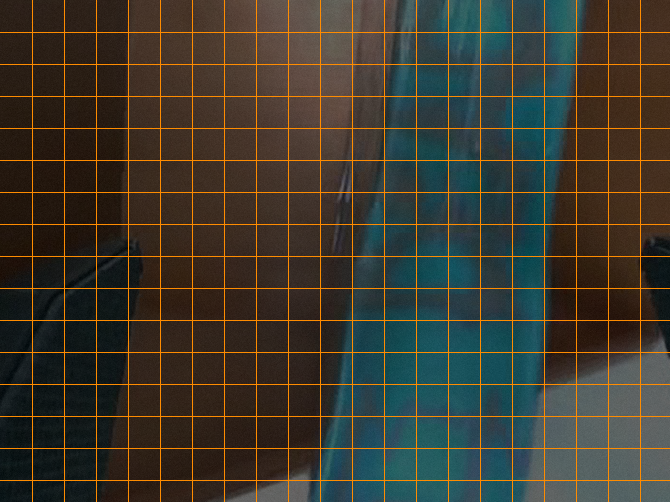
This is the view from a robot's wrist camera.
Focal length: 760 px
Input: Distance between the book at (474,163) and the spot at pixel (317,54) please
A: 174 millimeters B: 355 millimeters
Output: A
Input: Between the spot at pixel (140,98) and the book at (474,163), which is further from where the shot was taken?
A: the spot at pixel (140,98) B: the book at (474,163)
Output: A
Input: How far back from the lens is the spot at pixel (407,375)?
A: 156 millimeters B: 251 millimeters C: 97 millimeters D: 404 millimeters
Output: C
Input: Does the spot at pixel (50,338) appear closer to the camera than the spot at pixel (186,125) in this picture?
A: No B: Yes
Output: B
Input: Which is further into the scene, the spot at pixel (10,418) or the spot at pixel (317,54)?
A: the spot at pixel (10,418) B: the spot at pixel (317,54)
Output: B
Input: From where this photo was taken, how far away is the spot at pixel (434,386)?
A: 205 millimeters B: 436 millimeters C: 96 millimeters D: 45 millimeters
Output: C
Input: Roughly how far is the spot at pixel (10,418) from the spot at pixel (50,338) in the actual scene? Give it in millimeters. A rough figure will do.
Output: 10 millimeters
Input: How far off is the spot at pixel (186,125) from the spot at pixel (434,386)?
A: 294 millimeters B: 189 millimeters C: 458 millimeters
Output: B
